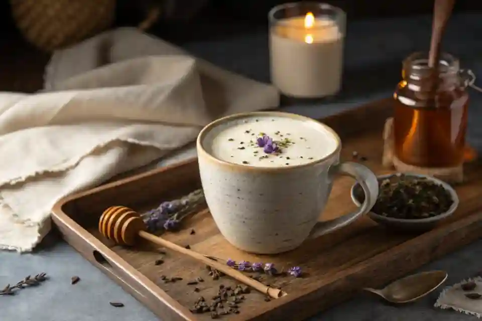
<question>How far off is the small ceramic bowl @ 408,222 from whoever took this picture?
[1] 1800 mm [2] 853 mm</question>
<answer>2</answer>
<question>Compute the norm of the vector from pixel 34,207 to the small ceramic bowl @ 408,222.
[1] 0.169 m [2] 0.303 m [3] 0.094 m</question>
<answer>2</answer>
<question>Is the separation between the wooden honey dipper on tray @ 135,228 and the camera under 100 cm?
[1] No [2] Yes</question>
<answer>2</answer>
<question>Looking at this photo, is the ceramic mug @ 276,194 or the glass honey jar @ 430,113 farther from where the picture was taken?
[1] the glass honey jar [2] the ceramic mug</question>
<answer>1</answer>
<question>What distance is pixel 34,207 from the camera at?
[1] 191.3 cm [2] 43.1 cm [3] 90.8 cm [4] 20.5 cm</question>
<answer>3</answer>
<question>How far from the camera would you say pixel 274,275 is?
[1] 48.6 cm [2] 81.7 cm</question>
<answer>2</answer>
